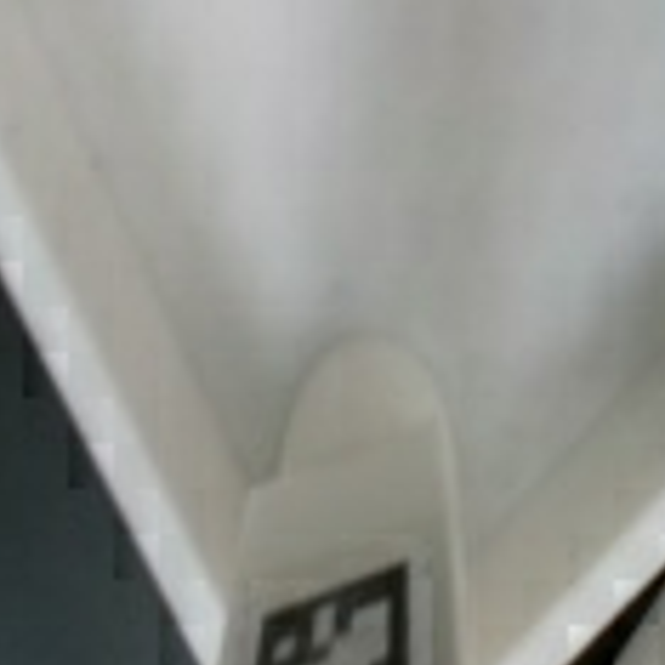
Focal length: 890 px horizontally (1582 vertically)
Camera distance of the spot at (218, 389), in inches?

I'd say 6.6 inches.

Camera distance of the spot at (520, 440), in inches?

I'd say 6.5 inches.

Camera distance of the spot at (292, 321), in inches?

I'd say 6.4 inches.

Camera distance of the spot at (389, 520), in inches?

I'd say 4.7 inches.

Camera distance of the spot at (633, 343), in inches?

I'd say 6.3 inches.

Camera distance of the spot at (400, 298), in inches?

I'd say 6.4 inches.

